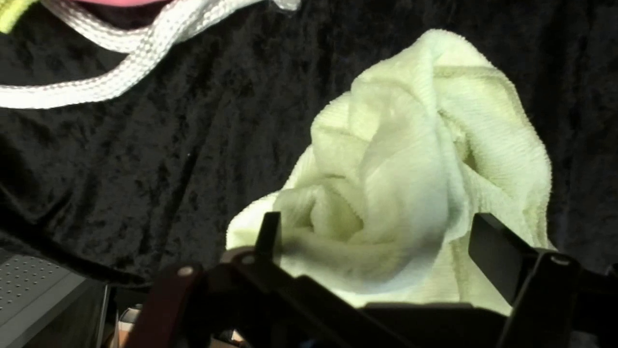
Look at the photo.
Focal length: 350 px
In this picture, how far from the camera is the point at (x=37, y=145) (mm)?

239 mm

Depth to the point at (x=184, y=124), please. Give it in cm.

22.6 cm

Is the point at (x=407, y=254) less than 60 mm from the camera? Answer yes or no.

no

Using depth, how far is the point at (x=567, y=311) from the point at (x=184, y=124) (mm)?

211 mm

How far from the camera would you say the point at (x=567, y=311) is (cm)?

8.6 cm

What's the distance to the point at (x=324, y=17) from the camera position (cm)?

19.9 cm

